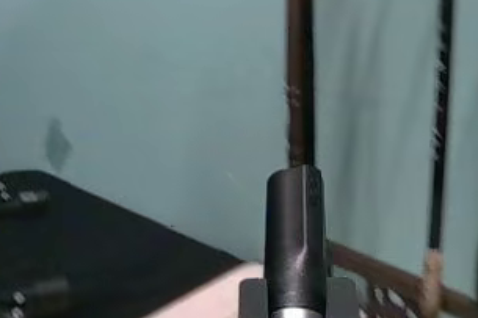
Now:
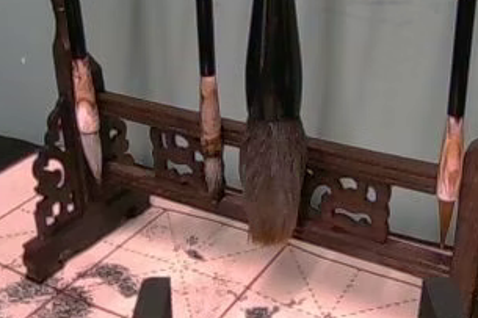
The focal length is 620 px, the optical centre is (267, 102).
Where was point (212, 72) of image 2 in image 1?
[437, 246]
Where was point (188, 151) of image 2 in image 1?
[403, 310]
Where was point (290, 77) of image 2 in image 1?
out of view
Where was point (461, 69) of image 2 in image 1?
out of view
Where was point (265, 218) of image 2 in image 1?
out of view
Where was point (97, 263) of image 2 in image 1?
out of view
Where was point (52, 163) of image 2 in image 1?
hidden
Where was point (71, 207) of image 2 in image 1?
out of view
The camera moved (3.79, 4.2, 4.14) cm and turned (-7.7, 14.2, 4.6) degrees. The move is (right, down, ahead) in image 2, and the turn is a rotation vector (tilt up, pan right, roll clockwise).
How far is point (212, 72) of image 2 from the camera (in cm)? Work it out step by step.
Same point in image 1: (437, 246)
Lens distortion: small
Without the rotation = (437, 246) rotated by (7.7, -14.2, -4.6) degrees = (284, 149)
Shift in y = 149 - 72 = 77 px
Pixels from centre = 149 - 102 = 47 px
Depth = (focal length * move down - pixels from centre * move ahead) / shift = (620 * 4.2 - 47 * 4.14) / 77 = (2604 - 194.58) / 77 = 2409.42 / 77 = 31.3 cm
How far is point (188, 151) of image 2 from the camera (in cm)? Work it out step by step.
Same point in image 1: (403, 310)
Lens distortion: small
Without the rotation = (403, 310) rotated by (7.7, -14.2, -4.6) degrees = (257, 212)
Shift in x = 257 - 188 = 69 px
Pixels from centre = 257 - 267 = -10 px
Depth = (focal length * move right - pixels from centre * move ahead) / shift = (620 * 3.79 - (-10) * 4.14) / 69 = (2349.8 - (-41.4)) / 69 = 2391.2 / 69 = 34.7 cm
